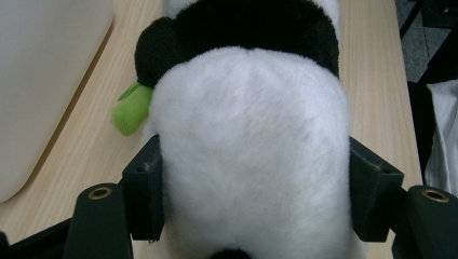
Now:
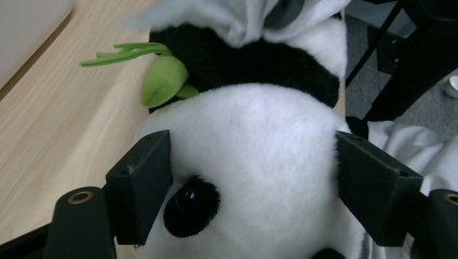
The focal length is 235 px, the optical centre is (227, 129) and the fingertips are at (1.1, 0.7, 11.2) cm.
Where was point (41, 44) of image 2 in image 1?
[93, 57]
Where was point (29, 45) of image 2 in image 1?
[85, 61]
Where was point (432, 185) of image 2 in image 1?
out of view
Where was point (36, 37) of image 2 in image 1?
[88, 52]
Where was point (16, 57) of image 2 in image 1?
[77, 74]
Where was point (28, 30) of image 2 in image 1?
[82, 47]
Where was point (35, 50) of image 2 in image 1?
[89, 63]
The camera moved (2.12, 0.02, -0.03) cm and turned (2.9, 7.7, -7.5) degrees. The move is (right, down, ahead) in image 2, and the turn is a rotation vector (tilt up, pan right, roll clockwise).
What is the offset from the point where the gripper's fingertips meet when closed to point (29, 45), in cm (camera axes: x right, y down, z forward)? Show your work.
Same point in image 1: (85, 61)
Lens distortion: small
With the camera's turn undone = (85, 61) rotated by (-2.9, -7.7, 7.5) degrees = (51, 47)
Disparity in x = 51 - 29 = 22 px
Pixels from centre = 51 - 227 = -176 px
Depth = (focal length · move right - pixels from centre · move ahead) / disparity = (235 · 2.12 - (-176) · (-0.03)) / 22 = (498.2 - 5.28) / 22 = 492.92 / 22 = 22.4 cm
Right of the camera ≈ -19.1 cm
Down from the camera ≈ -8.0 cm
Offset = (right, down, depth) - fingertips = (-19.1, -8.0, 22.4) - (1.1, 0.7, 11.2) = (-20.2, -8.7, 11.2) cm
Is that point where the fingertips would close? no
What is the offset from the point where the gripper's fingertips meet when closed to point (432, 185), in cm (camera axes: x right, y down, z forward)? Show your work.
Same point in image 1: out of view, so can't triangulate
Estimated depth ≈ 24.3 cm
Right of the camera ≈ 21.4 cm
Down from the camera ≈ 5.9 cm
Offset = (right, down, depth) - fingertips = (21.4, 5.9, 24.3) - (1.1, 0.7, 11.2) = (20.3, 5.2, 13.1) cm
Is that point where the fingertips would close? no
